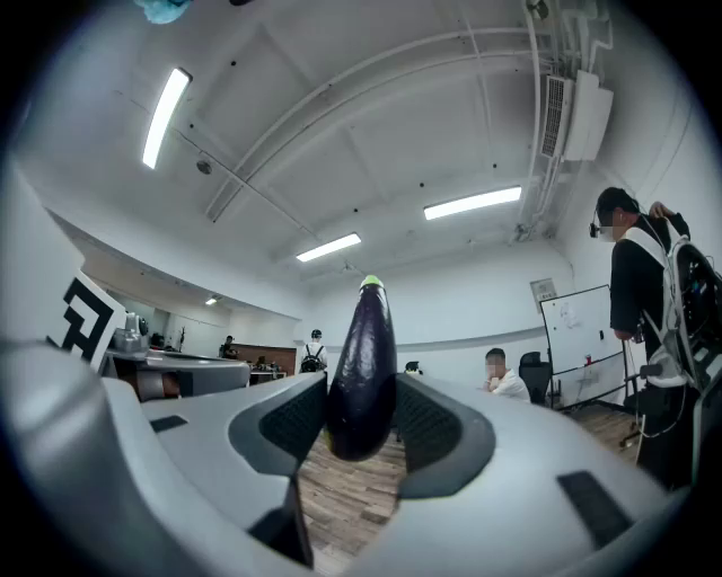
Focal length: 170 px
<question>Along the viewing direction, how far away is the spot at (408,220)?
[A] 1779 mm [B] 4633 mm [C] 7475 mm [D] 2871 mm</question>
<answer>D</answer>
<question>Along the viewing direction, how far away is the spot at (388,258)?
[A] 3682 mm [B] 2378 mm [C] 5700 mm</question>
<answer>A</answer>
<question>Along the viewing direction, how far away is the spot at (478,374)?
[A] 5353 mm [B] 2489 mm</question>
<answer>B</answer>
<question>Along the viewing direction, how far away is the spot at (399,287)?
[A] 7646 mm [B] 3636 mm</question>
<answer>B</answer>
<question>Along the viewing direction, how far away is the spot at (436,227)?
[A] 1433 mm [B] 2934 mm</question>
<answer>B</answer>
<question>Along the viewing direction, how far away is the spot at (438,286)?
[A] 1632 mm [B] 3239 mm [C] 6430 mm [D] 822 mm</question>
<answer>B</answer>
